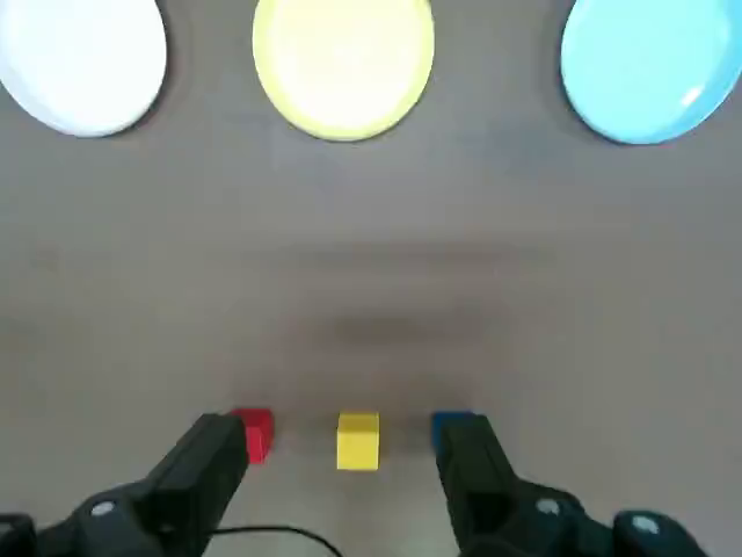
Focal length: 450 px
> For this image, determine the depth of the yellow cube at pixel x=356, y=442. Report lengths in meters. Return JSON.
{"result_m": 0.524}
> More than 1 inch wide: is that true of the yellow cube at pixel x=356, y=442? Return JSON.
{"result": true}
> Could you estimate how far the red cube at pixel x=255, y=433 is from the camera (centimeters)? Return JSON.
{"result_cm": 52.0}
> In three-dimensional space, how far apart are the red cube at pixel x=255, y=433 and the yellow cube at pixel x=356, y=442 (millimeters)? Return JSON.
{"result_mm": 118}
